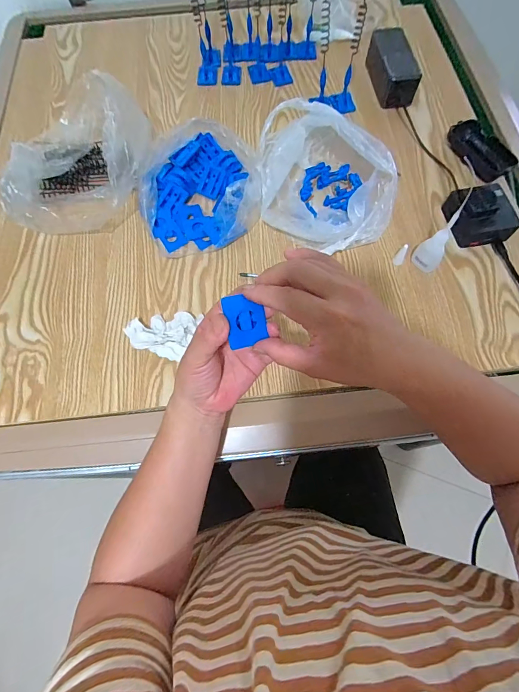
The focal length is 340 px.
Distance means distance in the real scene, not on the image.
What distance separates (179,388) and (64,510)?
5.142 ft

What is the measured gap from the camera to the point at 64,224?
1.630 feet

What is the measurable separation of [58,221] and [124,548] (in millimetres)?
438

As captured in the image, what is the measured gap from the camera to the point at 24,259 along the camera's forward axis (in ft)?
1.616

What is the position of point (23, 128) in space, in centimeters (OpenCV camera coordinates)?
(-40.0, -36.9, 58.3)

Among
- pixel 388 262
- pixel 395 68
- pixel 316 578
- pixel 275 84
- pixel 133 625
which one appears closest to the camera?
pixel 133 625

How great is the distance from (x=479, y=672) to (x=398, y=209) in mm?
506

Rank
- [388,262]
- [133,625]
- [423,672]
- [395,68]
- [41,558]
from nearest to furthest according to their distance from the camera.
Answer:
[423,672], [133,625], [388,262], [395,68], [41,558]

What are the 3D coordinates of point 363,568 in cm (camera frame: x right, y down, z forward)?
(9.4, 20.3, 31.3)

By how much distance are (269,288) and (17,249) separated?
447 mm

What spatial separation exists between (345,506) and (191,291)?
17.83 inches

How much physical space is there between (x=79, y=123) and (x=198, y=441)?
524 mm

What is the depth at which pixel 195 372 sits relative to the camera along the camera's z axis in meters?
0.308

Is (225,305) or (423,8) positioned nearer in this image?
(225,305)

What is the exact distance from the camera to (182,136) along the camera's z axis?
517mm

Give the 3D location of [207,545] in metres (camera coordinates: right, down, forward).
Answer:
(-0.071, 0.270, 0.465)

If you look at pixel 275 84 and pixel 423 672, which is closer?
pixel 423 672

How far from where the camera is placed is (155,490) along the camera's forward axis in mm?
323

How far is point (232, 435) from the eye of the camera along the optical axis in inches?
25.00

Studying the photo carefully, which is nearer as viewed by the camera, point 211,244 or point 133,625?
point 133,625

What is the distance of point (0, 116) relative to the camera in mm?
600

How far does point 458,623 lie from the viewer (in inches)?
9.18

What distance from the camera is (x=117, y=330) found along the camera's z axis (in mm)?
450
